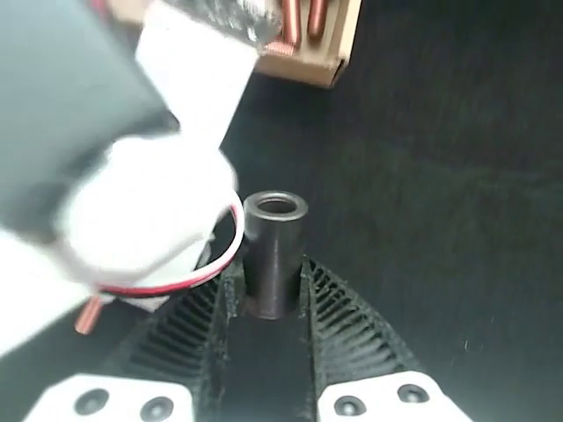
the sleeve width, estimated	1.9 centimetres.
the sleeve actual length	4.2 centimetres.
